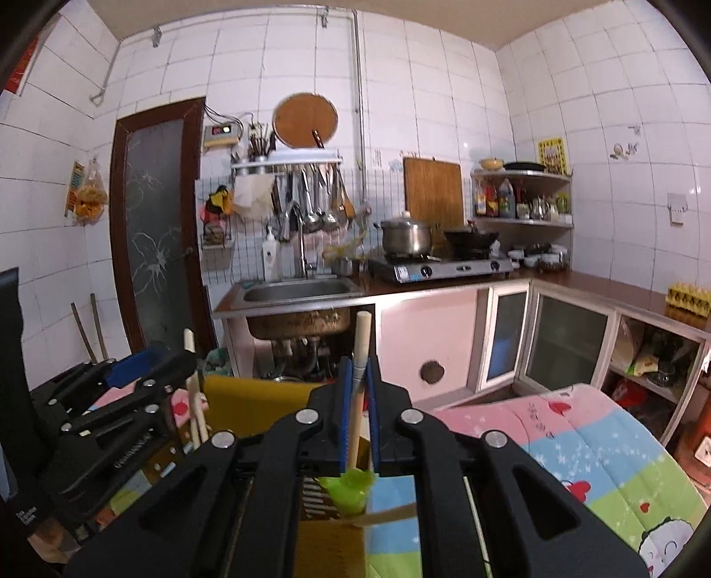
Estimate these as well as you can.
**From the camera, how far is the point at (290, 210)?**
4.4 ft

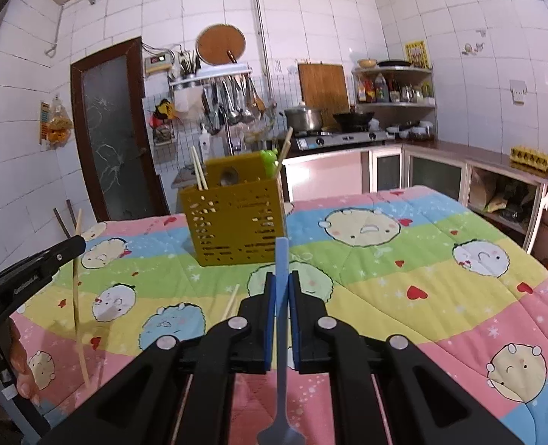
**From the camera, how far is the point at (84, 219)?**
4.8 ft

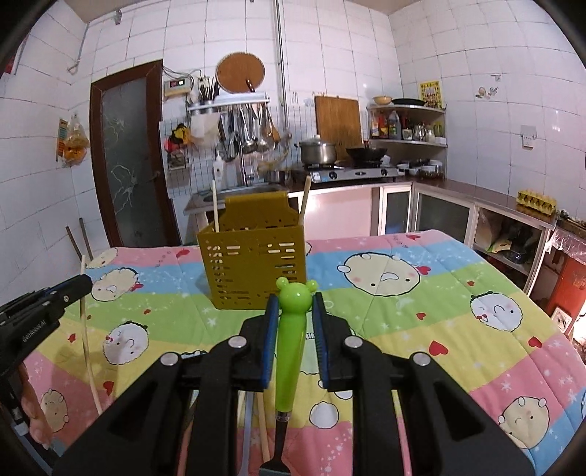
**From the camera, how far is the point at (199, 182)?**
4.9 ft

